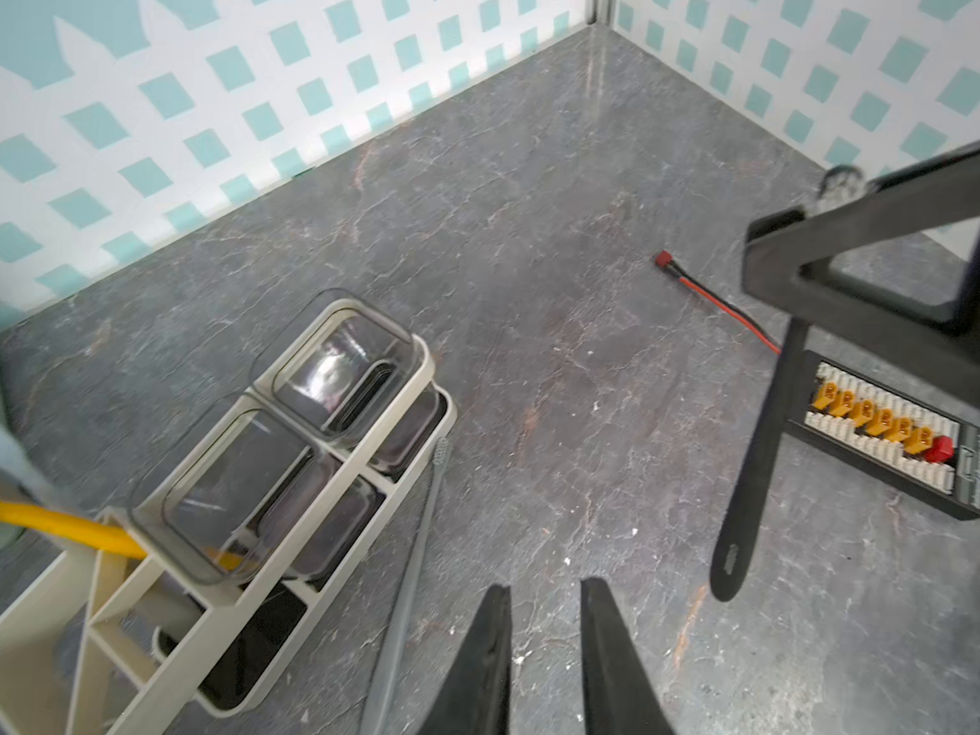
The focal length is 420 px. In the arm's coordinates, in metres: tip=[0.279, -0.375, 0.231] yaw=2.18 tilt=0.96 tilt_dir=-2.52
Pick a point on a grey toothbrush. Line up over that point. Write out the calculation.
Grey toothbrush: pixel (380, 696)
Spot straight below the gripper: (547, 610)
Error right in the image ≈ -0.105 m
Error up in the image ≈ -0.044 m
Image right, in the arm's axes = (cos(yaw), sin(yaw)) = (cos(2.18), sin(2.18)) = (-0.572, 0.820)
Image up, in the arm's axes = (-sin(yaw), cos(yaw)) = (-0.820, -0.572)
Move = error right * image right + error up * image up = -0.105 * (-0.572, 0.820) + (-0.044) * (-0.820, -0.572) = (0.096, -0.061) m
New position = tip + move = (0.279, -0.375) + (0.096, -0.061) = (0.375, -0.436) m
Distance to move = sqrt(0.096^2 + (-0.061)^2) = 0.114 m
Lined up before the move (within 0.02 m)? 0.114 >= 0.02, so no
